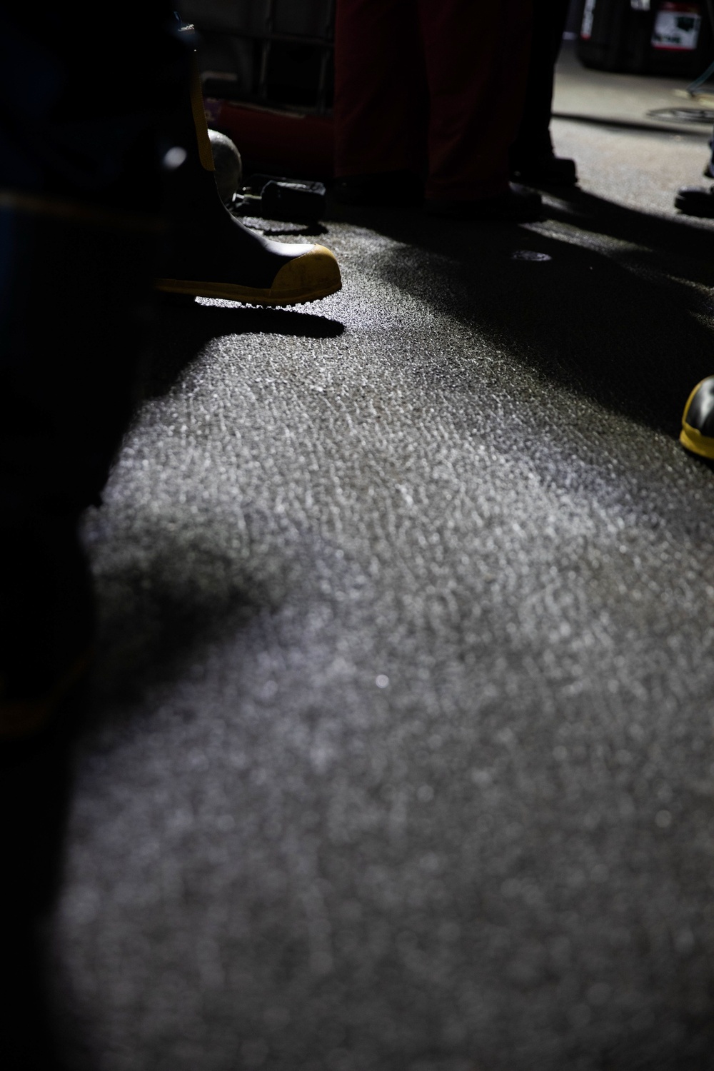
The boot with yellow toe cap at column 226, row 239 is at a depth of 66 inches.
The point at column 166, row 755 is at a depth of 42 inches.
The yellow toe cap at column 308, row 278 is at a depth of 68 inches.
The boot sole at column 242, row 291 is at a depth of 67 inches.
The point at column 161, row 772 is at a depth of 42 inches.
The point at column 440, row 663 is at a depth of 45 inches.
